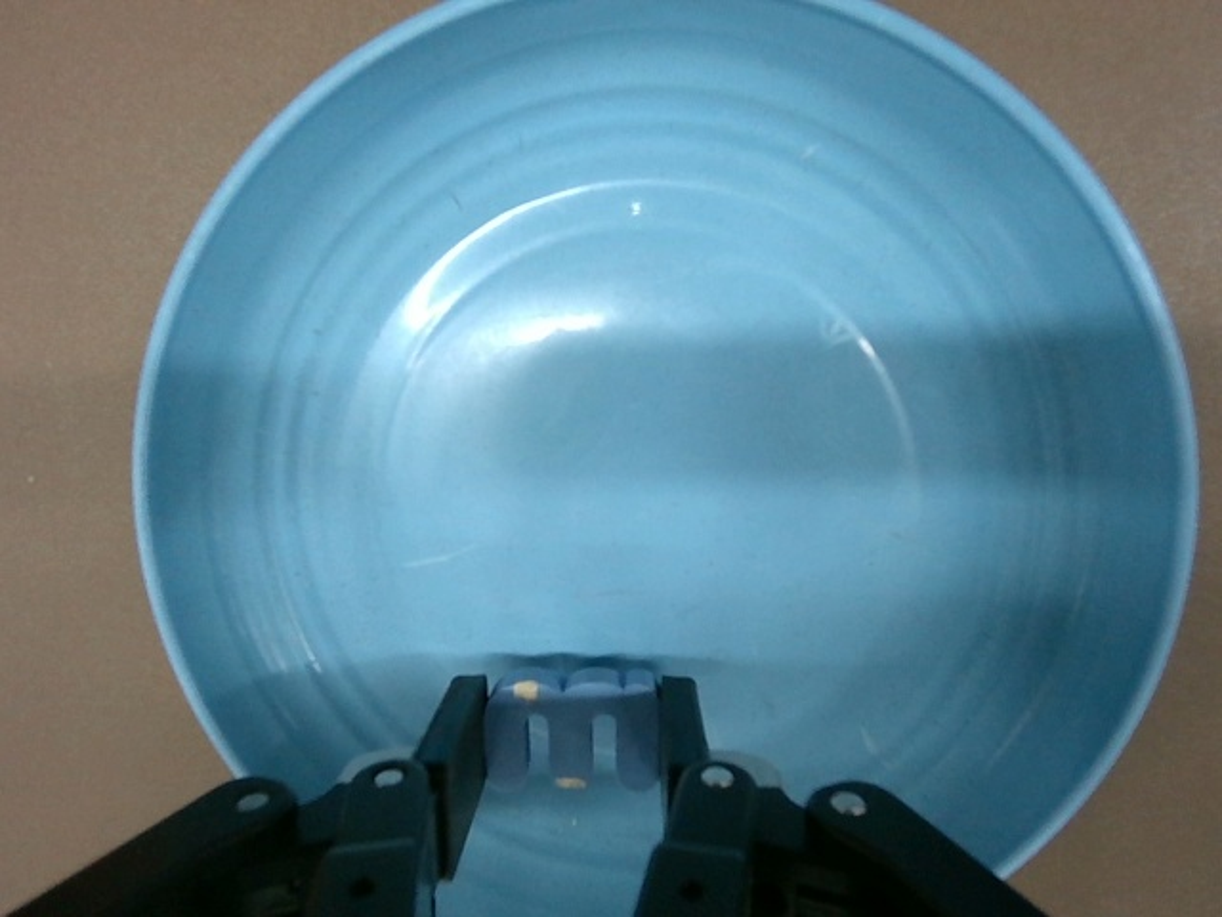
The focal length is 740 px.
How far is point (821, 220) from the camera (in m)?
0.146
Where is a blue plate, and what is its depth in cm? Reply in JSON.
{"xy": [631, 363], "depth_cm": 15.6}
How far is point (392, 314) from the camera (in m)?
0.157
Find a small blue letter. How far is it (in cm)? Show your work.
Location: (566, 734)
Endpoints: (572, 671), (572, 786)
Size in the image = 786 − 671 = 115 px
Actual size ≈ 2.4 cm
Distance from the camera = focal length × actual size ÷ size in the image = 740 × 2.4 ÷ 115 = 15.4 cm
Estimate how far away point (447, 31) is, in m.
0.128
